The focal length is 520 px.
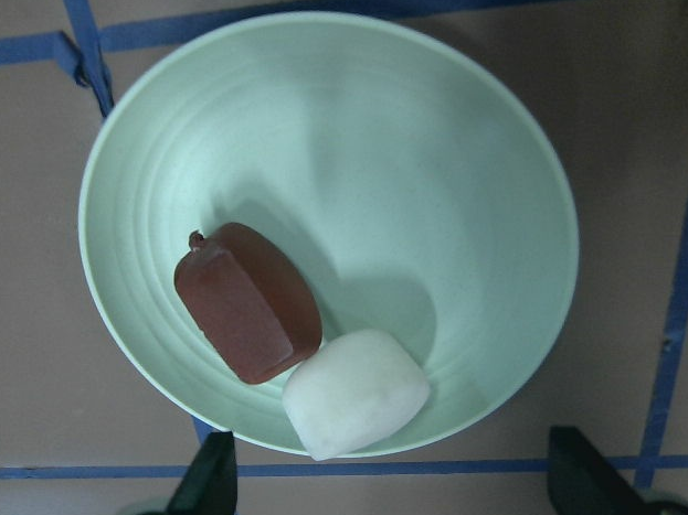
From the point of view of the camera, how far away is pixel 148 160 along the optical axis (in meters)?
0.200

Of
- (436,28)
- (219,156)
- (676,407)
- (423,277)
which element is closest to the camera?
(436,28)

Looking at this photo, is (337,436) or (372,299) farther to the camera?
(372,299)

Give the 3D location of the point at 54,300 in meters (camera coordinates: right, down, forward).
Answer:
(-0.141, 0.021, 0.255)

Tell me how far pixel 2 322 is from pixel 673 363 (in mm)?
331

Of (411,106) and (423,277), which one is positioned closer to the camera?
(411,106)

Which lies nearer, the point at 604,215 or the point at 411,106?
the point at 411,106

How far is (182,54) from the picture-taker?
168mm

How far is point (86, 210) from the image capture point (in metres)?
0.196

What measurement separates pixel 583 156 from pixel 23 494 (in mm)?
373

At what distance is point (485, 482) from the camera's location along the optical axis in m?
0.288

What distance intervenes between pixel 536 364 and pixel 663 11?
13.8 cm

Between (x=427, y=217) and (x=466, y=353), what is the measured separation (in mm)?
67

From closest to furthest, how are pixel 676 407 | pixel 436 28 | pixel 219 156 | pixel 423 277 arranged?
pixel 436 28 → pixel 219 156 → pixel 423 277 → pixel 676 407

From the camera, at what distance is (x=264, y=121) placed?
0.654 feet

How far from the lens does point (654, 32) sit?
178 millimetres

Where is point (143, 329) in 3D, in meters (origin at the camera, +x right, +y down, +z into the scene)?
(-0.088, 0.032, 0.229)

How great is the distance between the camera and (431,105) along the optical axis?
18.7 centimetres

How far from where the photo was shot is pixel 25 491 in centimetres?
32.6

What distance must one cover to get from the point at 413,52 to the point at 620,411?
8.18 inches

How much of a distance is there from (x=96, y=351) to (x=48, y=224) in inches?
2.84

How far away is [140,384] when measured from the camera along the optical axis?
277mm

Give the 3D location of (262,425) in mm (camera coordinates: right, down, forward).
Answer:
(-39, 81, 249)
